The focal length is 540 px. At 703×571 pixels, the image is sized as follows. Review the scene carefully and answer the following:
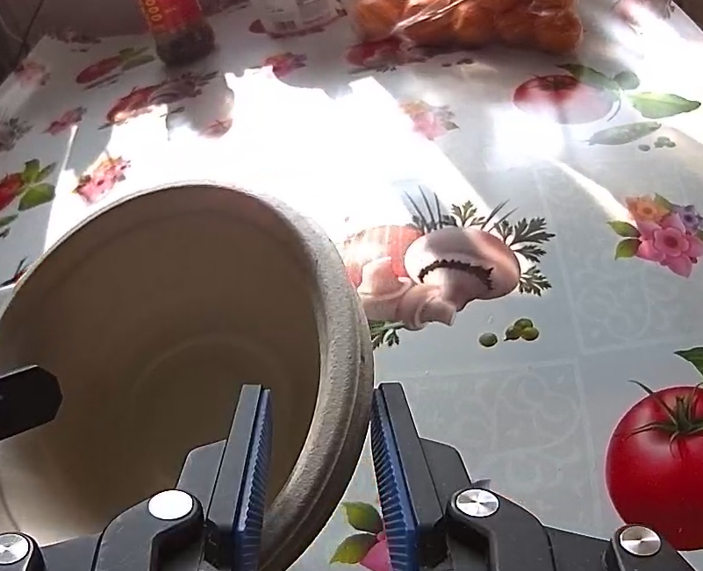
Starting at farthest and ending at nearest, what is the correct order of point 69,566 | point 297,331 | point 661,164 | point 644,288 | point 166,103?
point 166,103 > point 661,164 > point 644,288 > point 297,331 > point 69,566

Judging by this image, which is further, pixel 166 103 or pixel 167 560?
pixel 166 103

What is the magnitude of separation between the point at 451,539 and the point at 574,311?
6.79 inches

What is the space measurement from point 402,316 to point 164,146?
0.864 ft

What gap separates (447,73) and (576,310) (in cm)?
23.4

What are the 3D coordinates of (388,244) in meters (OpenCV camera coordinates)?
(0.019, -0.021, 0.278)

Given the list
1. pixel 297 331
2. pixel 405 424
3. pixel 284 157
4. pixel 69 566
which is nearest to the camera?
pixel 69 566

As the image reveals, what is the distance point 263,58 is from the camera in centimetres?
47.2

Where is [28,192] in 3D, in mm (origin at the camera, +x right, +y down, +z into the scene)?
(-288, -82, 417)

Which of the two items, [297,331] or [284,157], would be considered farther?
[284,157]

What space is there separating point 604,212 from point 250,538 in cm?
24.5

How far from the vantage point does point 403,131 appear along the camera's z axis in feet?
1.123

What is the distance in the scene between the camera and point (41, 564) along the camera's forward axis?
2.50 inches

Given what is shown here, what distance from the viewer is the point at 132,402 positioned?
0.592ft

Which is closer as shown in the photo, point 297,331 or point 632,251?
point 297,331

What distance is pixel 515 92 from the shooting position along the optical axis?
0.346 metres

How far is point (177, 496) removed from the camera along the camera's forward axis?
0.079m

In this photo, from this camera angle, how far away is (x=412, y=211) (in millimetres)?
289

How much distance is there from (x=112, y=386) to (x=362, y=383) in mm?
110

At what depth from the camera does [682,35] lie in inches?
12.53

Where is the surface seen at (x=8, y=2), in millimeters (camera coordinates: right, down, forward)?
(-540, -449, 643)

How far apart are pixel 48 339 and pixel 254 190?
0.299ft

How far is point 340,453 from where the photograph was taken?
104mm
